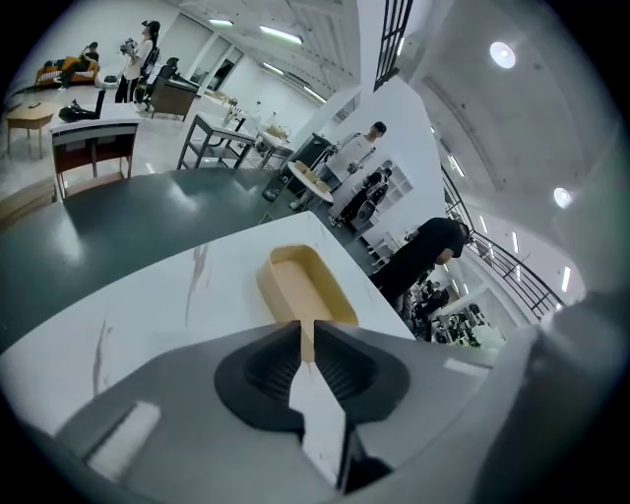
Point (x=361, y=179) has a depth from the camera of 322 centimeters.
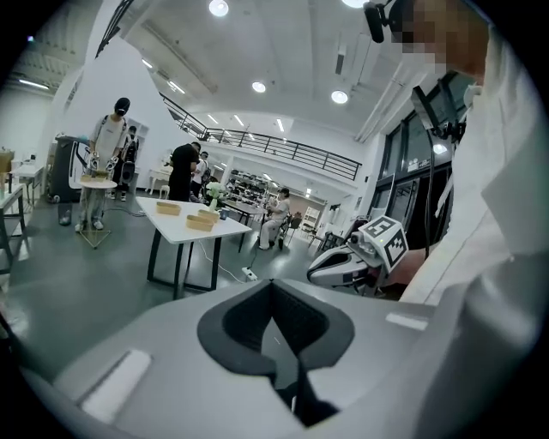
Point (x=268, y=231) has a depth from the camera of 287 centimeters.
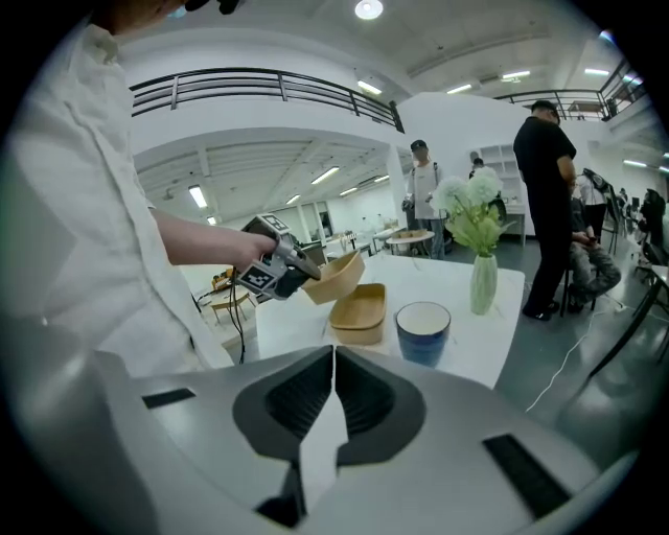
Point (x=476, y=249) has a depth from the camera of 25 centimeters.
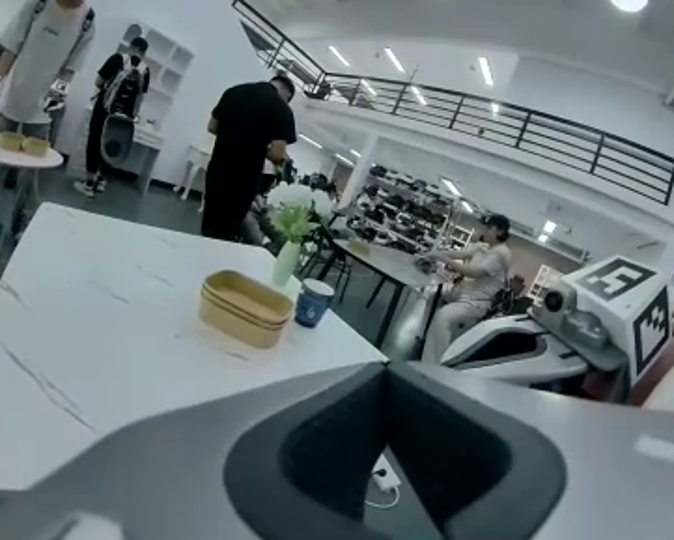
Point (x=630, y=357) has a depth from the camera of 14 centimeters.
